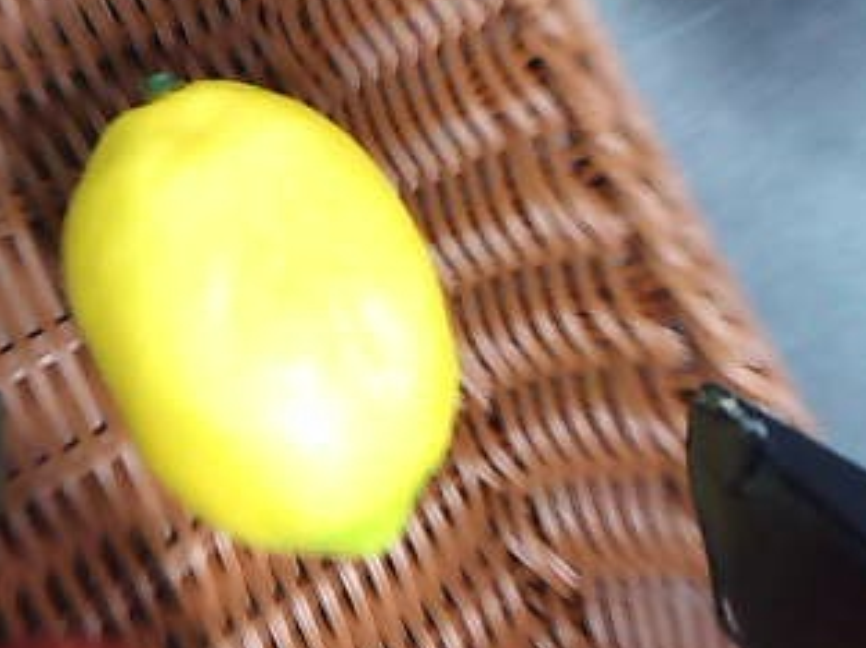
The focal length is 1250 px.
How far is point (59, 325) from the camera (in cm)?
22.7
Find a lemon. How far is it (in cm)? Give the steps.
Position in the image: (253, 286)
Opposite edges: (157, 97), (383, 548)
Span in pixels = √((383 - 157)² + (548 - 97)²) = 504 px
Physical span ≈ 7.9 cm
Depth = focal length × physical span / span in pixels = 1250 × 7.9 / 504 = 19.6 cm
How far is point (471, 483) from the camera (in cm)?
24.8
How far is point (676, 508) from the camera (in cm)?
22.7
